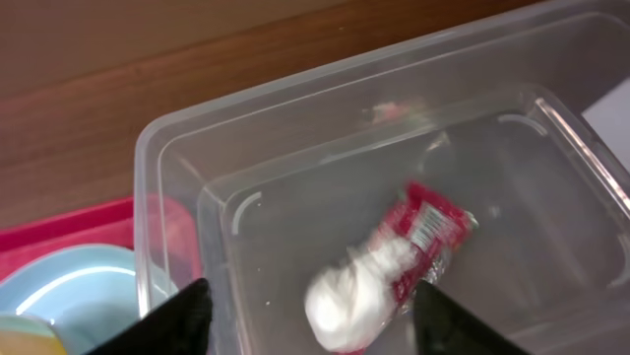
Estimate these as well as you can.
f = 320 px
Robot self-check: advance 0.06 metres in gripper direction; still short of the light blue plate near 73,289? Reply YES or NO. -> YES
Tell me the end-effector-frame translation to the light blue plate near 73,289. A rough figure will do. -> 0.18 metres left, 0.11 metres down and 0.11 metres forward
